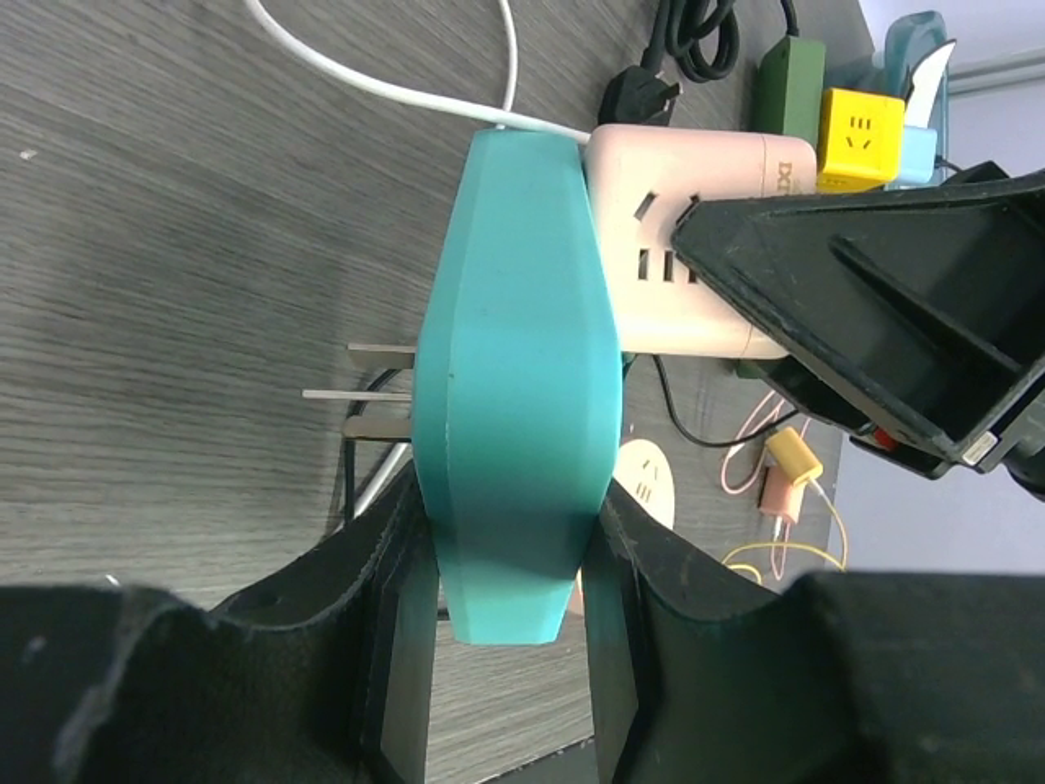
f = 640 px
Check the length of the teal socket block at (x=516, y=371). 5.2 inches
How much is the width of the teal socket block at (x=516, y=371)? 1.2 inches
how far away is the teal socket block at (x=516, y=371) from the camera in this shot 3.7 inches
